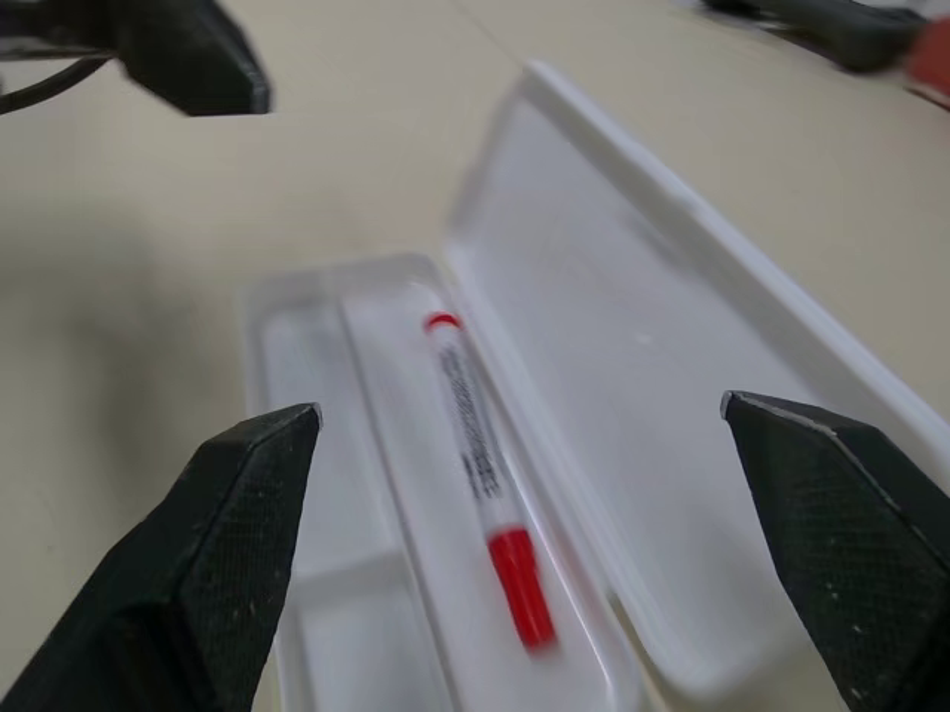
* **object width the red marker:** 13 mm
